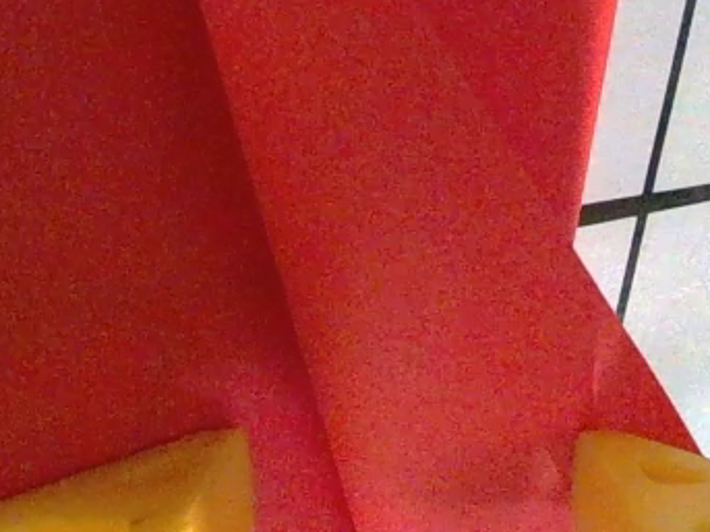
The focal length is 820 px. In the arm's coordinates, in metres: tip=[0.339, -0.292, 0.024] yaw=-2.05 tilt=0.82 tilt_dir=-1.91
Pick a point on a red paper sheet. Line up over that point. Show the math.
Red paper sheet: pixel (448, 319)
Spot straight below the gripper: (408, 468)
Error right in the image: about -0.002 m
Error up in the image: about 0.023 m
Image right, in the arm's axes = (cos(yaw), sin(yaw)) = (cos(-2.05), sin(-2.05)) = (-0.461, -0.887)
Image up, in the arm's axes = (-sin(yaw), cos(yaw)) = (0.887, -0.461)
Move = error right * image right + error up * image up = -0.002 * (-0.461, -0.887) + 0.023 * (0.887, -0.461) = (0.021, -0.009) m
Goal = tip + move = (0.339, -0.292) + (0.021, -0.009) = (0.360, -0.301) m
Distance to move = sqrt(0.021^2 + (-0.009)^2) = 0.023 m
Lined up already (within 0.02 m)? 0.023 >= 0.02, so no
